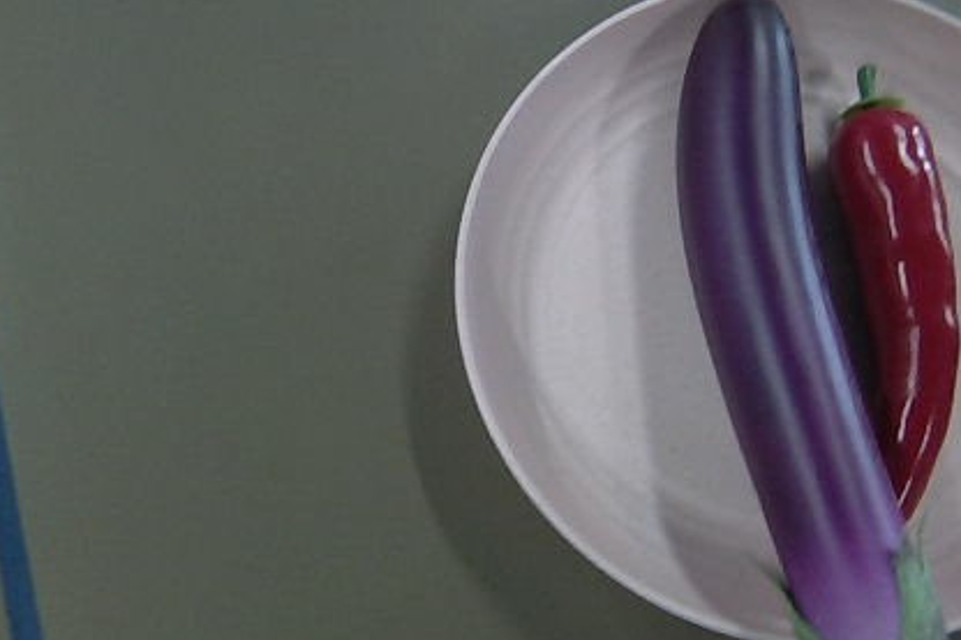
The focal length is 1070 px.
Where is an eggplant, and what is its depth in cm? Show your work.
Position in the image: (860, 588)
Edge pixels: (736, 429), (861, 397)
Size in the image = √((861 − 736)² + (429 − 397)²) = 129 px
Physical size ≈ 3.9 cm
Depth = focal length × physical size ÷ size in the image = 1070 × 3.9 ÷ 129 = 32.3 cm
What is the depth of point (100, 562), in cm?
35.2
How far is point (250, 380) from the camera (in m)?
0.367
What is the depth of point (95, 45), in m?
0.394
